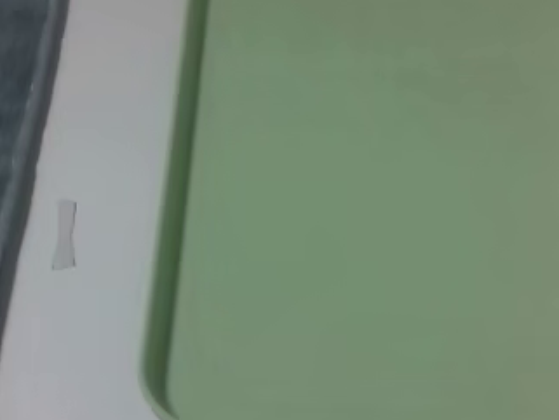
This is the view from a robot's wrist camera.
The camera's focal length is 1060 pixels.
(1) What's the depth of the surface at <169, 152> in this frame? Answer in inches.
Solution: roughly 19.7 inches
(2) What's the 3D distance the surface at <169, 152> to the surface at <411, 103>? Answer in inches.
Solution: roughly 4.8 inches
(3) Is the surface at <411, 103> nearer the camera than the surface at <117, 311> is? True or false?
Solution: false
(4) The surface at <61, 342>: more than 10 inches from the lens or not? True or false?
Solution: true
